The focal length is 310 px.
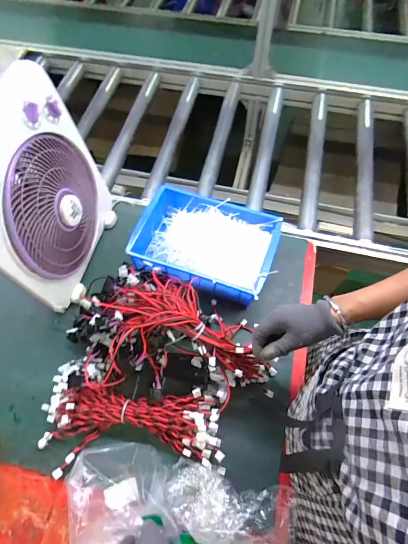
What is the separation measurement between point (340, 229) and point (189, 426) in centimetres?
90.6

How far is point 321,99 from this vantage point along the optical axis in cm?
119.0

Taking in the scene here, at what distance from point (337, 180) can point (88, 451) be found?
1.73 m

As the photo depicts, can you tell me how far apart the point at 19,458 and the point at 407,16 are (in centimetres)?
283.9

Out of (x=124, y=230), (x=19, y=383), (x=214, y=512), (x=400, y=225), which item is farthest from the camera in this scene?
(x=400, y=225)

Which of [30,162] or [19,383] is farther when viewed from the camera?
[19,383]

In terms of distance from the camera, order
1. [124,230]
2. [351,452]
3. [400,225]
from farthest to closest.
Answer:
[400,225] > [124,230] > [351,452]

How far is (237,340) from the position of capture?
2.144 ft

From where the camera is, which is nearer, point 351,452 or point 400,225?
point 351,452

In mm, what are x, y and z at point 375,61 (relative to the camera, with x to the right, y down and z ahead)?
(668, -819, 1295)

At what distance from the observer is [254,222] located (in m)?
0.73

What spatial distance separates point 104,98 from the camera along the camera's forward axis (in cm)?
118.9

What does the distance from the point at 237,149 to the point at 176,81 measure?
0.97m

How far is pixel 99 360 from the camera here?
58.3cm

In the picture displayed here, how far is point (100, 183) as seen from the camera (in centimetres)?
76.9

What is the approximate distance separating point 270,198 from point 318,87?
16.26 inches

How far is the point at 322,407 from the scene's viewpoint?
0.40 meters

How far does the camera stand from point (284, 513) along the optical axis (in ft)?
1.56

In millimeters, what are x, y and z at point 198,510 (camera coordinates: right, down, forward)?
(-9, 373, 469)

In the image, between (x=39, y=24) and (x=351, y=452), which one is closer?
(x=351, y=452)

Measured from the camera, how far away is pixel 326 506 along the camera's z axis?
38.6cm

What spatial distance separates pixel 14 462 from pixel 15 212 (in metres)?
0.44

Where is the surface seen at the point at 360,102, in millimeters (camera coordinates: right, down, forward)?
(552, -595, 1162)
